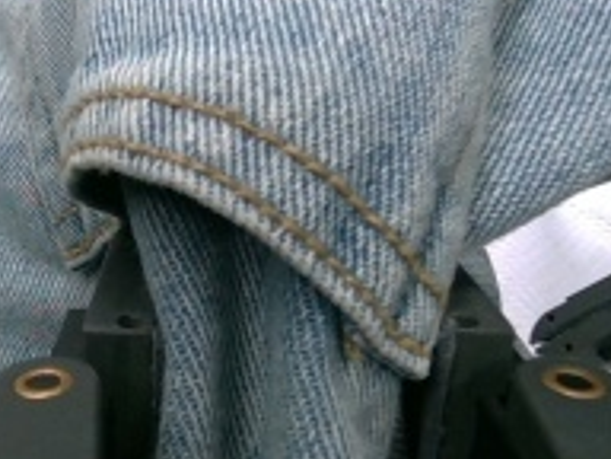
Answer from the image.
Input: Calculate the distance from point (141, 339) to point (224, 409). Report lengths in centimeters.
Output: I'd say 1.4 cm.
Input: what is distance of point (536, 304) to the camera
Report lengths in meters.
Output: I'd say 0.409 m.
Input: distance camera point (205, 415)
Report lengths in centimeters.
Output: Point (205, 415) sits about 8.0 cm away.
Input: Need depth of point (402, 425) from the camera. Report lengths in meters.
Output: The depth is 0.086 m.
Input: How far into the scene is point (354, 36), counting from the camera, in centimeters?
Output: 7.7 cm from the camera.
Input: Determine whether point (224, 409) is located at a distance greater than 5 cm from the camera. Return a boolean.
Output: true
